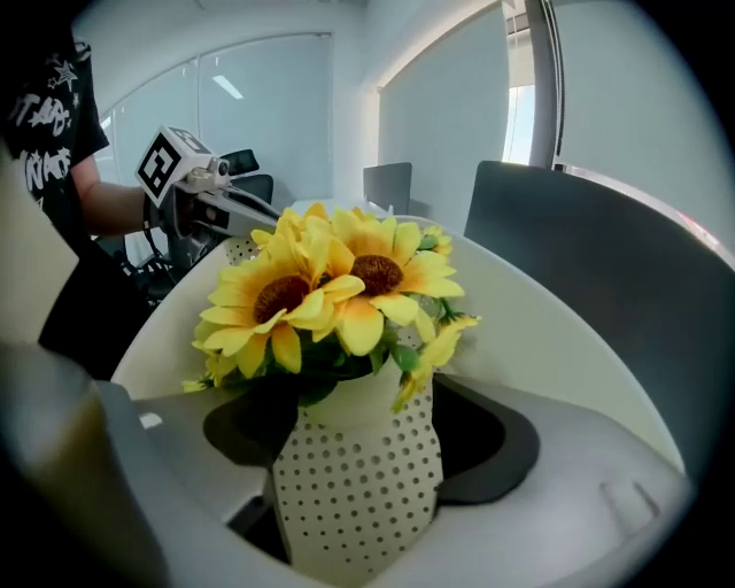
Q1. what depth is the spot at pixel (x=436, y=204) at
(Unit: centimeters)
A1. 71.9

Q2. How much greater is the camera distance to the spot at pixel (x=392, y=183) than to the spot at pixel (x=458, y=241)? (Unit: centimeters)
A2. 58.3

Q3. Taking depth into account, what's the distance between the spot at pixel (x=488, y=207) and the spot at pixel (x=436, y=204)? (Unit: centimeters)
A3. 49.0

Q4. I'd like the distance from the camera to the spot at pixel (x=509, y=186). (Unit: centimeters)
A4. 23.1

